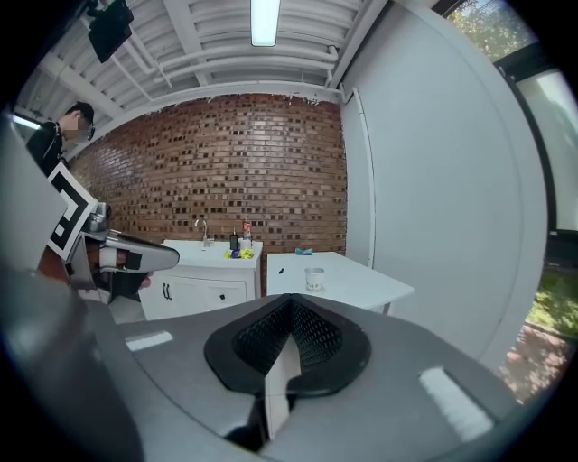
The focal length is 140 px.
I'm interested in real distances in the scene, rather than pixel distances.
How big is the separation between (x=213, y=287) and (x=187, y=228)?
75.7 centimetres

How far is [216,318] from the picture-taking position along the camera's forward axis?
58mm

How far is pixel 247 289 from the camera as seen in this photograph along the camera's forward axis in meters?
0.77

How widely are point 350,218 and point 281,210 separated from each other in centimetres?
67.4

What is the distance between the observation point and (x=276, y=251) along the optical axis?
1.25 meters

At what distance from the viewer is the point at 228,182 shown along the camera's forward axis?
117.5 cm

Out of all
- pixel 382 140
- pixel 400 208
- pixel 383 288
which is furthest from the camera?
pixel 382 140

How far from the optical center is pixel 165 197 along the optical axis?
110.4 centimetres

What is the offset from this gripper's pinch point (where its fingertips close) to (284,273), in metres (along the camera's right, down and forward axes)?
(-0.016, 0.180, 0.566)

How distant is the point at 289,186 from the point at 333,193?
44.4 cm

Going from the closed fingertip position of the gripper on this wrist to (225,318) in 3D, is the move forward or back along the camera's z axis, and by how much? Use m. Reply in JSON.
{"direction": "back", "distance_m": 0.047}

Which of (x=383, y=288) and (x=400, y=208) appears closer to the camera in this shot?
(x=383, y=288)

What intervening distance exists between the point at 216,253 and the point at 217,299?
35.7cm

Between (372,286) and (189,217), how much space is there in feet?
4.99

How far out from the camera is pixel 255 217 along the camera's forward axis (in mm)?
1217

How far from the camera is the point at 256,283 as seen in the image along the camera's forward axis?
2.738 feet

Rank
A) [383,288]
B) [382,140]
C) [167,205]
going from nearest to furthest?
[383,288] → [382,140] → [167,205]

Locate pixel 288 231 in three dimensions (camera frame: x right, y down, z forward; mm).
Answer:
(-9, 29, 1256)

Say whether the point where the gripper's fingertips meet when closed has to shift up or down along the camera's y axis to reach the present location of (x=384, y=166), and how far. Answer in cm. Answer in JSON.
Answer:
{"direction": "up", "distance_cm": 48.4}

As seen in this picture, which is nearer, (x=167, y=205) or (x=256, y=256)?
(x=256, y=256)

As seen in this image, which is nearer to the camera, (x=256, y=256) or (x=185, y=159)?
(x=256, y=256)

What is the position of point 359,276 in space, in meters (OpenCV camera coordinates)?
(0.354, 0.243, 0.618)

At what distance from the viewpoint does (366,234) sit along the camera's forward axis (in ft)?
3.34

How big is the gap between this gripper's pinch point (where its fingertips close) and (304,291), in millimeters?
437

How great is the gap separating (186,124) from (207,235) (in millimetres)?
1308

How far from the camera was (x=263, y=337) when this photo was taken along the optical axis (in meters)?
0.06

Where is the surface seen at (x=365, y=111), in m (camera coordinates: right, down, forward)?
(0.652, -1.008, 0.862)
